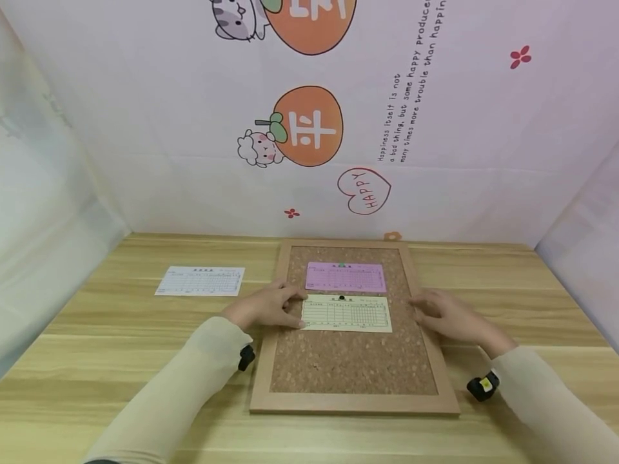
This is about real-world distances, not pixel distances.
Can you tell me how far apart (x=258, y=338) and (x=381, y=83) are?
1.656 ft

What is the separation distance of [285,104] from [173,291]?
1.478ft

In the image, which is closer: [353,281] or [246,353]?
[246,353]

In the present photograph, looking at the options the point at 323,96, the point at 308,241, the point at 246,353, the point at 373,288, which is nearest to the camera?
the point at 246,353

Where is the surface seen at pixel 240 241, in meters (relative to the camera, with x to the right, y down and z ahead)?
(-0.167, 0.025, 0.759)

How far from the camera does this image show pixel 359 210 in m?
0.680

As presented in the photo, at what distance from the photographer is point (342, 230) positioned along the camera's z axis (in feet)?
2.429

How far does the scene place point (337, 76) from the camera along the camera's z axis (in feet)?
1.550

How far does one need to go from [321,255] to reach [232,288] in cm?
20.6

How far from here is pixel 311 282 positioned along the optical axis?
626 mm

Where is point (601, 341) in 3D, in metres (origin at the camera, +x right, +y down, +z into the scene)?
(0.535, 0.224, 0.532)

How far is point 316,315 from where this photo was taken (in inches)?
22.16

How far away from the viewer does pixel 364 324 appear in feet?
1.784

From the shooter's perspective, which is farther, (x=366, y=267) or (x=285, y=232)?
(x=285, y=232)

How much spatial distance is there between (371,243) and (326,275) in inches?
6.25

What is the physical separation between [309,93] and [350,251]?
0.378 meters

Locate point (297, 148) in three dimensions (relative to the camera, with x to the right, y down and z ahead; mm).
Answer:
(-22, -172, 573)

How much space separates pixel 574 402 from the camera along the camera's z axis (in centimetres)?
34.2

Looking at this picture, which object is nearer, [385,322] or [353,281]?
[385,322]

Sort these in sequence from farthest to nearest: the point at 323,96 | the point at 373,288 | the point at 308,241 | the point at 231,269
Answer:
1. the point at 308,241
2. the point at 231,269
3. the point at 373,288
4. the point at 323,96

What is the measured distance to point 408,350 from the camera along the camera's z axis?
0.505m

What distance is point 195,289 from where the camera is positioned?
634 mm

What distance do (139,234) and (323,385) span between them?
23.57 inches
